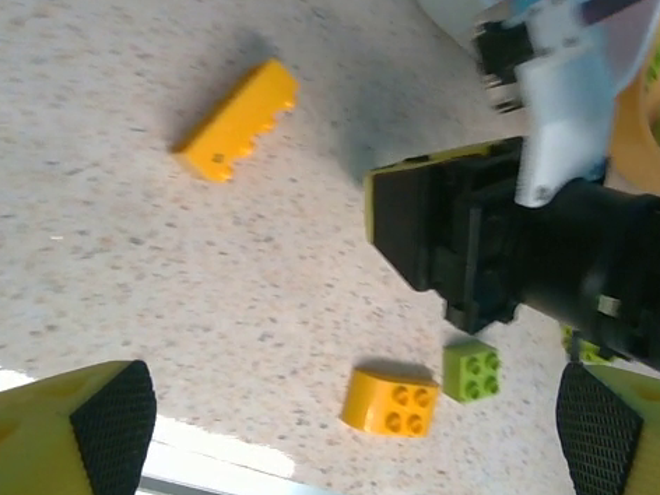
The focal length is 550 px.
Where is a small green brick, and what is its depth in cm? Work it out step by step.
Location: (470, 362)
Endpoints: (444, 370), (499, 373)
Apparent size = √((499 − 444)² + (373 − 370)²) = 55 px
True size ≈ 3.7 cm
Distance = focal length × true size / apparent size = 550 × 3.7 / 55 = 37.0 cm
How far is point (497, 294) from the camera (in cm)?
21.6
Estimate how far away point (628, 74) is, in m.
0.330
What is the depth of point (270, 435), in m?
0.304
